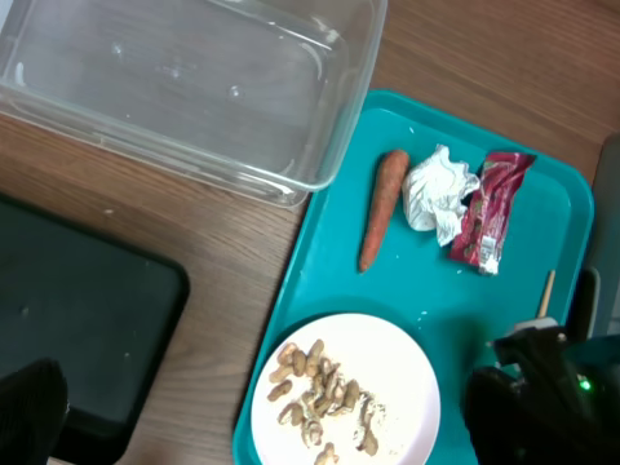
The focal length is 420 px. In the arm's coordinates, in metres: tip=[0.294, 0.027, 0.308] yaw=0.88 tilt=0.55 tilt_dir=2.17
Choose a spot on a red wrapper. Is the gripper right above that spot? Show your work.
Red wrapper: pixel (479, 240)
Where the gripper would land: (210, 289)
Offset right in the picture ≈ 0.267 m
Offset up in the picture ≈ 0.051 m
Picture right, in the arm's axes = (cos(yaw), sin(yaw)) = (cos(0.88), sin(0.88)) = (0.637, 0.771)
Picture up, in the arm's axes = (-sin(yaw), cos(yaw)) = (-0.771, 0.637)
Move = offset right × picture right + offset up × picture up = 0.267 × (0.637, 0.771) + 0.051 × (-0.771, 0.637) = (0.131, 0.238) m
New position = tip + move = (0.294, 0.027) + (0.131, 0.238) = (0.425, 0.265) m
Distance to move = √(0.131² + 0.238²) = 0.272 m
Lined up (within 0.02 m)? 0.272 ≥ 0.02, so no
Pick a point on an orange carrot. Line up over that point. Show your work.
Orange carrot: pixel (393, 167)
Where the gripper would land: (210, 289)
Offset right in the picture ≈ 0.173 m
Offset up in the picture ≈ 0.121 m
Picture right, in the arm's axes = (cos(yaw), sin(yaw)) = (cos(0.88), sin(0.88)) = (0.637, 0.771)
Picture up, in the arm's axes = (-sin(yaw), cos(yaw)) = (-0.771, 0.637)
Move = offset right × picture right + offset up × picture up = 0.173 × (0.637, 0.771) + 0.121 × (-0.771, 0.637) = (0.017, 0.210) m
New position = tip + move = (0.294, 0.027) + (0.017, 0.210) = (0.311, 0.237) m
Distance to move = √(0.017² + 0.210²) = 0.211 m
Already lined up (within 0.02 m)? 0.211 ≥ 0.02, so no
